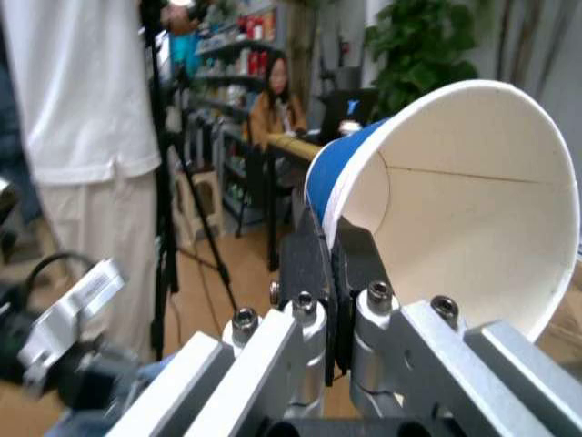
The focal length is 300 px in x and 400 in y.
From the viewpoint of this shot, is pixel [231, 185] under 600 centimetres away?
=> Yes.
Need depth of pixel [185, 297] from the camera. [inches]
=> 76.0 inches.
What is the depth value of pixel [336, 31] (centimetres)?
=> 343.4 centimetres.
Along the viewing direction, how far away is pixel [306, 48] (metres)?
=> 3.634 metres.
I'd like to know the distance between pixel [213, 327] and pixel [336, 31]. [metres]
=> 2.914 metres.
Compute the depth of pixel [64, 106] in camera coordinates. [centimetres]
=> 63.4 centimetres.
